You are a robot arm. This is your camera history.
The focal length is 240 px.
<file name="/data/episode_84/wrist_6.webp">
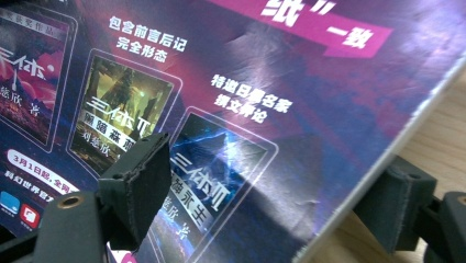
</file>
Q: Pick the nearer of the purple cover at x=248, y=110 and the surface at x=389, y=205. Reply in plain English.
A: In the depth comparison of the purple cover at x=248, y=110 and the surface at x=389, y=205, the closer one is the surface at x=389, y=205.
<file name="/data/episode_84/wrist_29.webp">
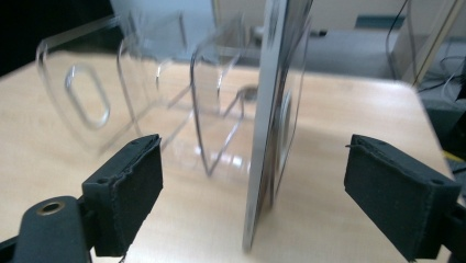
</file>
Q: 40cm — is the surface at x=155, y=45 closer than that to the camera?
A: yes
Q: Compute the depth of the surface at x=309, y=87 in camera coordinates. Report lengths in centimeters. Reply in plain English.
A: From where the picture was taken, the surface at x=309, y=87 is about 40cm away.
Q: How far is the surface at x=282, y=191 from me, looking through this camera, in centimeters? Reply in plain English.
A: From the lens, the surface at x=282, y=191 is about 25cm away.
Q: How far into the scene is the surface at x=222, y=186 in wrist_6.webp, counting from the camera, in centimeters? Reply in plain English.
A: The camera sees the surface at x=222, y=186 in wrist_6.webp at a depth of 10cm.
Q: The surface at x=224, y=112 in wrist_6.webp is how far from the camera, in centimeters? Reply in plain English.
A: From where the picture was taken, the surface at x=224, y=112 in wrist_6.webp is about 10cm away.
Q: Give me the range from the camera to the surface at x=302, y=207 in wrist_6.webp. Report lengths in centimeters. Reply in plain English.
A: Along the camera's viewing axis, the surface at x=302, y=207 in wrist_6.webp is 9cm out.
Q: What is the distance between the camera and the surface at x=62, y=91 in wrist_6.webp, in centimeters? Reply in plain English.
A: The distance from the camera to the surface at x=62, y=91 in wrist_6.webp is 14cm.
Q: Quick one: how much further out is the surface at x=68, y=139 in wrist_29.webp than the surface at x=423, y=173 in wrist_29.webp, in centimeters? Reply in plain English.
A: How much farther the surface at x=68, y=139 in wrist_29.webp is than the surface at x=423, y=173 in wrist_29.webp from the camera: 28cm.
